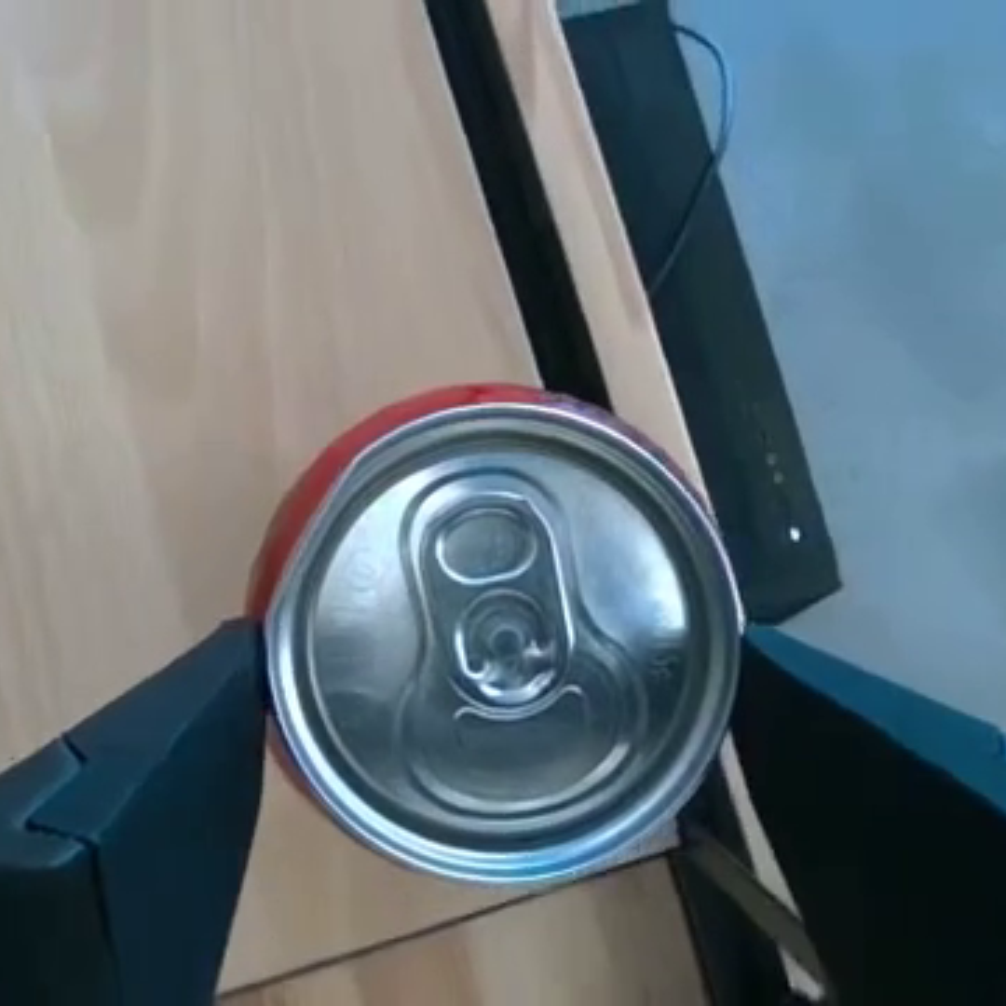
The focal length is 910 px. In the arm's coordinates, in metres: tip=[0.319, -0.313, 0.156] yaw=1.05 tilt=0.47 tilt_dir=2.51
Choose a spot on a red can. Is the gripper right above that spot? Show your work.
Red can: at (498, 658)
Spot straight below the gripper: (520, 659)
Gap right in the image ≈ -0.004 m
Gap up in the image ≈ 0.000 m
Image right, in the arm's axes = (cos(yaw), sin(yaw)) = (cos(1.05), sin(1.05)) = (0.498, 0.867)
Image up, in the arm's axes = (-sin(yaw), cos(yaw)) = (-0.867, 0.498)
Move = gap right × image right + gap up × image up = -0.004 × (0.498, 0.867) + 0.000 × (-0.867, 0.498) = (-0.002, -0.003) m
Target = tip + move = (0.319, -0.313) + (-0.002, -0.003) = (0.317, -0.316) m
Distance to move = √((-0.002)² + (-0.003)²) = 0.004 m
Lined up (within 0.02 m)? 0.004 < 0.02, so yes
